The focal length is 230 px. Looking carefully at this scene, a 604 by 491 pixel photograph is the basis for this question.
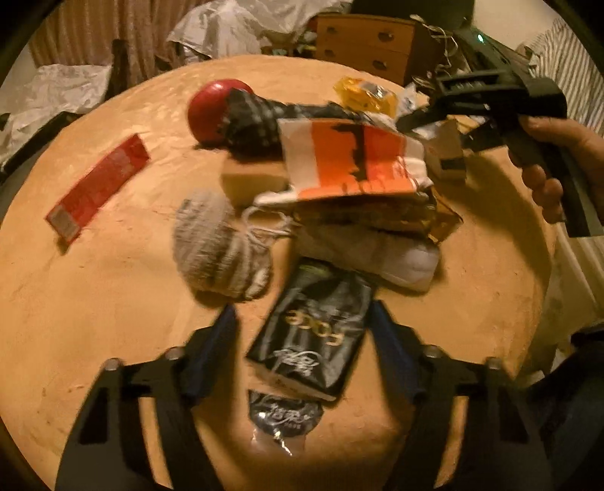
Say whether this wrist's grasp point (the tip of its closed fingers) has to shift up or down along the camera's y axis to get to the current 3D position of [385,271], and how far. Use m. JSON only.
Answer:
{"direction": "up", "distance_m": 0.023}

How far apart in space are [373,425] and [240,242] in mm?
107

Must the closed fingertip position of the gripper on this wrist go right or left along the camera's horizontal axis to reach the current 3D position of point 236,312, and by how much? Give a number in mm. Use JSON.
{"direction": "left", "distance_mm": 33}

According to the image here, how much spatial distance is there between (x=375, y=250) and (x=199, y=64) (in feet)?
4.075

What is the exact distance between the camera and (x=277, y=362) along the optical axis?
83 millimetres

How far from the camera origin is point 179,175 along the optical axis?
175 millimetres

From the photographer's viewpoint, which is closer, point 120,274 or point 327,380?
point 327,380

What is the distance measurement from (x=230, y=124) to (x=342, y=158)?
0.237 ft

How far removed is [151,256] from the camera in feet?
0.417

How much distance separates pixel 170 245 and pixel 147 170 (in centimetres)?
11.4

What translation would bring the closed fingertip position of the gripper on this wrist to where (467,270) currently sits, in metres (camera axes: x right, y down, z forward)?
(0.116, -0.020, 0.005)

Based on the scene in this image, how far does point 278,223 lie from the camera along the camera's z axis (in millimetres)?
148

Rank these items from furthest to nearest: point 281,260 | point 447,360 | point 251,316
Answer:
point 281,260 > point 251,316 > point 447,360

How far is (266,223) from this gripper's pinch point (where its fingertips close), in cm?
5.9

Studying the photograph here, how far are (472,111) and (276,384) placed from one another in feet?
0.726

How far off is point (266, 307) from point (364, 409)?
7.1 cm

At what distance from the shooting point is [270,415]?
0.082 meters

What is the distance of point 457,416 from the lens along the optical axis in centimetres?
7.8

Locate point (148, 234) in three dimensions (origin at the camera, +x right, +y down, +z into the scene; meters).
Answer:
(-0.111, -0.011, 0.137)

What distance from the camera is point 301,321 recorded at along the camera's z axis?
3.69 inches

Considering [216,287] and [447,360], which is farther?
[216,287]

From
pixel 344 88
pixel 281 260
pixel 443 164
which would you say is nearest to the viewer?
pixel 281 260

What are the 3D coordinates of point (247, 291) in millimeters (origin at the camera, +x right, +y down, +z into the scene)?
(-29, 21, 112)

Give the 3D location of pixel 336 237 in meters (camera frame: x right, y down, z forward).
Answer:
(0.015, -0.006, 0.110)

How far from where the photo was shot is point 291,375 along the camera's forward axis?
80mm

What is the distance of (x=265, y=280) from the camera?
0.372 feet

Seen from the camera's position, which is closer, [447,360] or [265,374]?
[447,360]
